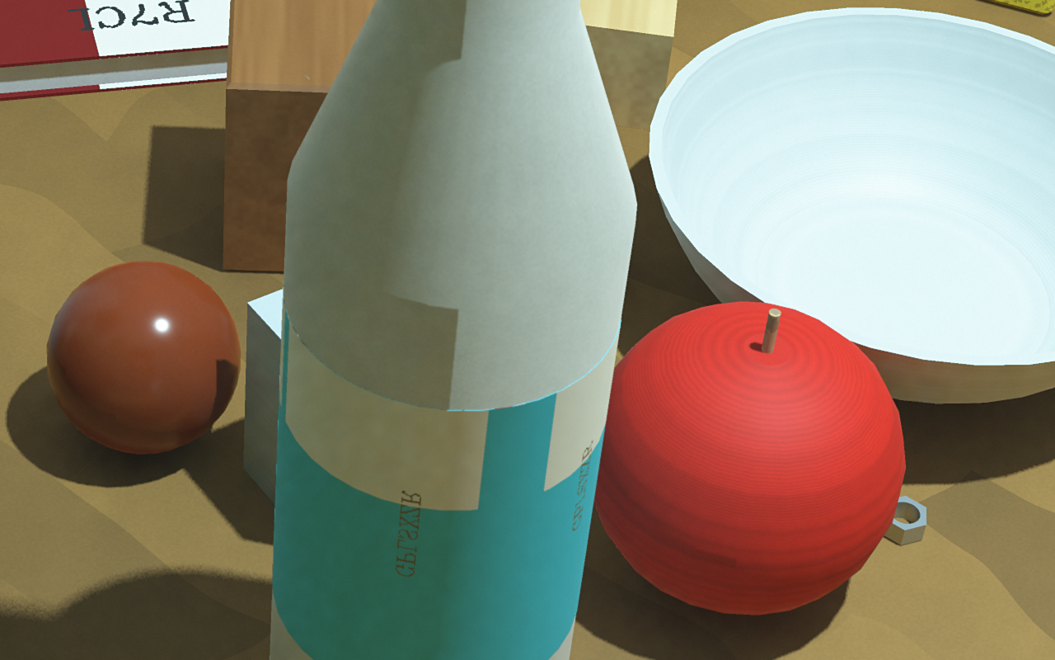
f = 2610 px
Input: Is the bowl at pixel x=877, y=189 at a shallower depth than the ball at pixel x=143, y=357?
Output: Nope
Input: Based on this photo, what's the distance between the ball at pixel x=143, y=357 and pixel x=250, y=445? Reply in plain English.
Output: It comes to 3.5 centimetres.
Input: Is the distance from the camera to pixel x=476, y=640 smaller than the distance from the camera to pixel x=276, y=229?
Output: Yep
Input: Let me know the depth of the nut at pixel x=912, y=516. Reply in plain English.
Output: Depth: 59.1 centimetres.
Input: What's the distance from my viewpoint to pixel x=250, y=445? Reply in plain English.
Output: Around 57.9 centimetres.
